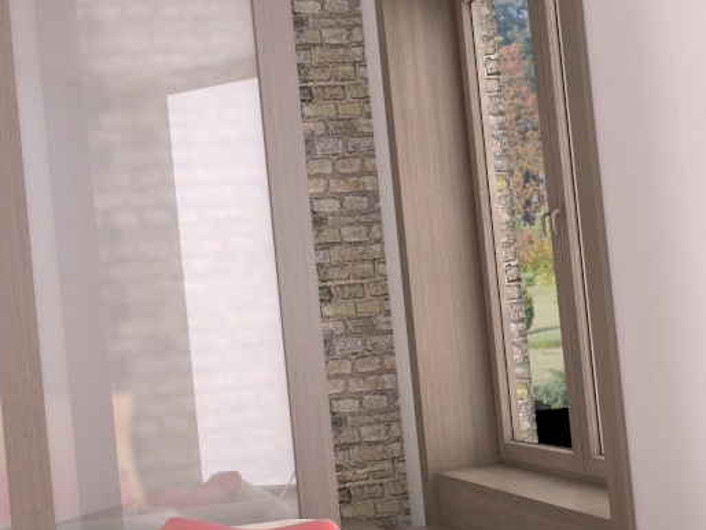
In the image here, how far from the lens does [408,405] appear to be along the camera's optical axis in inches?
235

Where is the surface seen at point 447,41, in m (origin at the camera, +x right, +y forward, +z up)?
(0.45, 5.84, 1.06)

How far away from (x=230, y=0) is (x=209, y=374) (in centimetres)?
95

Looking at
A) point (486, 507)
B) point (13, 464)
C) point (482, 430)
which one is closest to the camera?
point (13, 464)

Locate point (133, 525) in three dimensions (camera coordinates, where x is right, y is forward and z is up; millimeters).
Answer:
(-534, 2948, -634)

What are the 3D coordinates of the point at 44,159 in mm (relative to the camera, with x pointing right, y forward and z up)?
(-749, 2957, 255)

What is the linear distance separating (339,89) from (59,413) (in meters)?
3.50

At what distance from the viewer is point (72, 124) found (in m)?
2.98

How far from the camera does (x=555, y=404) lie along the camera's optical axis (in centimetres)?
512

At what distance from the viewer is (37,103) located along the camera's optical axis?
117 inches

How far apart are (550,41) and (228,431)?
2512 mm

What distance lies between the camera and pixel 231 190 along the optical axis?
10.1 feet

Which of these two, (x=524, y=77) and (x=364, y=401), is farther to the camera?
(x=364, y=401)

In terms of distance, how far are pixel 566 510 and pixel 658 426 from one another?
2.58 ft

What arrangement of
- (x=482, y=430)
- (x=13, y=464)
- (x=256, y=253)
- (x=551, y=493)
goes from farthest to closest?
(x=482, y=430), (x=551, y=493), (x=256, y=253), (x=13, y=464)

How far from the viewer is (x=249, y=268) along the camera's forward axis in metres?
3.07

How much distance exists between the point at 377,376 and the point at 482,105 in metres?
1.45

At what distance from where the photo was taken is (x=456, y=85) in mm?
5835

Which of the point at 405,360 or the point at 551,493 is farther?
the point at 405,360

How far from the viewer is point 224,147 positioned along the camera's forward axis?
3.08m

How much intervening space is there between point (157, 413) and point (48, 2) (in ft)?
3.42

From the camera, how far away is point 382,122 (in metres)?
6.01

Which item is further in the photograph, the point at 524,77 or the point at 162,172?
the point at 524,77
